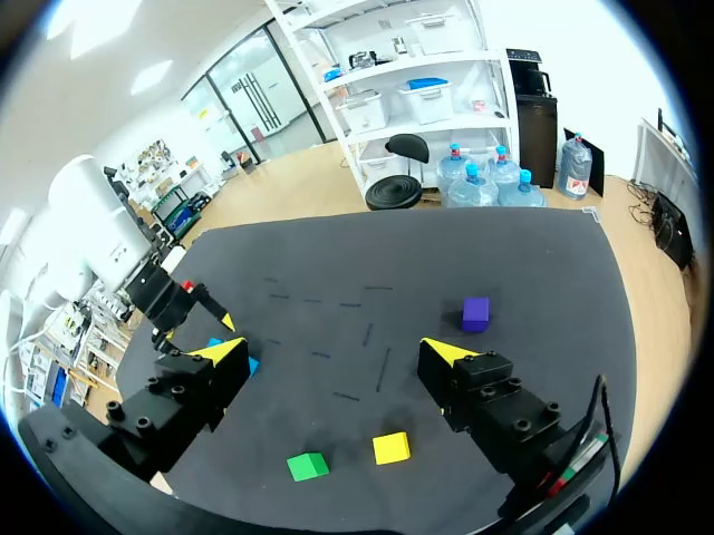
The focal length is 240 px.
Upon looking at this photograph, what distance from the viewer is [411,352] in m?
0.258

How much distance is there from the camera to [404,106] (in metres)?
1.366

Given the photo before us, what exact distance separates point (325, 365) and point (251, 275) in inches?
11.12

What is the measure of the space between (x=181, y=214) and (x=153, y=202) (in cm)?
62.5

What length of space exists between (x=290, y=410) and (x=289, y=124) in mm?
3895

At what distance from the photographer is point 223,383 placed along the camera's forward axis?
7.4 cm

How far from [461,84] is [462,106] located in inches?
7.66

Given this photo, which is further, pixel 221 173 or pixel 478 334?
pixel 221 173

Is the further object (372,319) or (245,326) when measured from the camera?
(245,326)

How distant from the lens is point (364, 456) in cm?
18.9

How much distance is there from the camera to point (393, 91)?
1345 millimetres

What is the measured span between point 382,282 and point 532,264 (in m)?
0.233

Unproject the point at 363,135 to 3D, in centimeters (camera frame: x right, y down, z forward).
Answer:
(13.5, -78.8, 134.7)

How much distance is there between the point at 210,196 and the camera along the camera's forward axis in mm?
3818

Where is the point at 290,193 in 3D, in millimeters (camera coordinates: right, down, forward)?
(-572, -742, 2532)

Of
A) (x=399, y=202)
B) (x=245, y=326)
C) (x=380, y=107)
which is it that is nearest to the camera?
(x=245, y=326)

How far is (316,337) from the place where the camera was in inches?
12.83

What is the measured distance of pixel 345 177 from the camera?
2.273 metres

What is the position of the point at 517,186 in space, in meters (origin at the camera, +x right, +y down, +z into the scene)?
(0.817, -0.341, 0.839)

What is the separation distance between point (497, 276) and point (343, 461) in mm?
304

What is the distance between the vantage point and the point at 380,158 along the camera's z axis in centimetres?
143.2

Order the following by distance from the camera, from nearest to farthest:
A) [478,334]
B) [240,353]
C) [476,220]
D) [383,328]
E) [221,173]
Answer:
[240,353] < [478,334] < [383,328] < [476,220] < [221,173]

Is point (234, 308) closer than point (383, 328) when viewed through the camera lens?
No
